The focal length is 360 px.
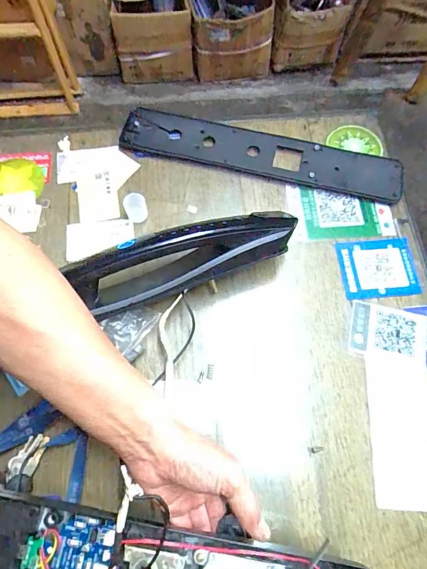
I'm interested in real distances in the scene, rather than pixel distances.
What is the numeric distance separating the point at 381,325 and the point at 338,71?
2536mm

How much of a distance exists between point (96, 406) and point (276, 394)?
221mm

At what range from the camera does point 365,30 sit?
86.37 inches

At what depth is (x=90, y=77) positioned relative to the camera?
1776 mm

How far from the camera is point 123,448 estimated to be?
0.969ft

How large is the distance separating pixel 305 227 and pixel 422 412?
27.4 centimetres

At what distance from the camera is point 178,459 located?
29.4 centimetres

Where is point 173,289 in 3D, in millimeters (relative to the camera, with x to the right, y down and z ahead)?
(-45, 6, 405)

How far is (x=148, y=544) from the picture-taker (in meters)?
0.315

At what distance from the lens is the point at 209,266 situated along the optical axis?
411mm

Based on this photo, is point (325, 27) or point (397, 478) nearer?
point (397, 478)

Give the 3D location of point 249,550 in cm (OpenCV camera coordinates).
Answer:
(3.1, 23.3, 31.6)

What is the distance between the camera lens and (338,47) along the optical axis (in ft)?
7.306

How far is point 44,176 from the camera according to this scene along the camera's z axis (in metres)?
0.526

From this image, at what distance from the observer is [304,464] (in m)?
0.404

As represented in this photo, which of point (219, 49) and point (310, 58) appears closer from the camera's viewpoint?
point (219, 49)

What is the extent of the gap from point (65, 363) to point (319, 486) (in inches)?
11.95

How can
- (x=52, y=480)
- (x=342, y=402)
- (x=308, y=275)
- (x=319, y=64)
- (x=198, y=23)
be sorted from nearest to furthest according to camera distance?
1. (x=52, y=480)
2. (x=342, y=402)
3. (x=308, y=275)
4. (x=198, y=23)
5. (x=319, y=64)

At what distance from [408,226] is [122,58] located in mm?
1777

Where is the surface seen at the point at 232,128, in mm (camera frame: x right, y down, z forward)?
(30, -244, 565)

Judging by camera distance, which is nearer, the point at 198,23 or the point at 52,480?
the point at 52,480

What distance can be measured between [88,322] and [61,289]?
0.035 m

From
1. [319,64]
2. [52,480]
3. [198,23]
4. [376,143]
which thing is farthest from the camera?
[319,64]
